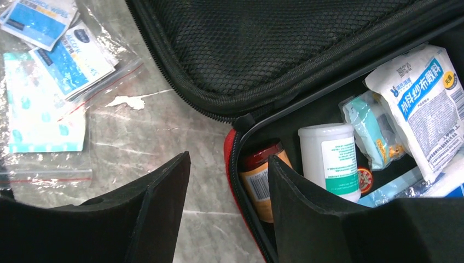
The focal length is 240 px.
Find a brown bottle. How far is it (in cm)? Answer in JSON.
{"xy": [261, 178], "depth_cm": 18.3}
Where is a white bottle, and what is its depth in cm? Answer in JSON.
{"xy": [328, 159], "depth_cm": 18.9}
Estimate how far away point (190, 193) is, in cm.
23.0
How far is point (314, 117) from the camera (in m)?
0.223
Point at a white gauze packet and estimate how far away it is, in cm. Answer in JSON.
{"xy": [427, 104], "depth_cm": 21.0}
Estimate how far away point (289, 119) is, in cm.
22.1
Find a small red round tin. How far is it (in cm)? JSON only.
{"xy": [364, 179], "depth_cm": 22.7}
